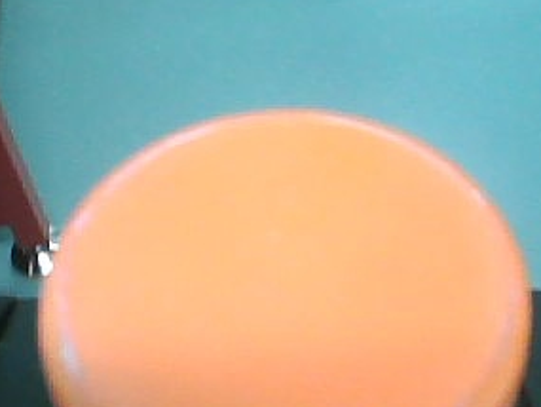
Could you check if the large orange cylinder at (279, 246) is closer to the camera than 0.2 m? yes
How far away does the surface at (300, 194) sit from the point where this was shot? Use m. about 0.109 m
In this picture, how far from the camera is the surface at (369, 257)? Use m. about 0.104 m
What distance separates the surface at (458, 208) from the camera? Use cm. about 10.7 cm
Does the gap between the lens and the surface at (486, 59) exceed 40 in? yes
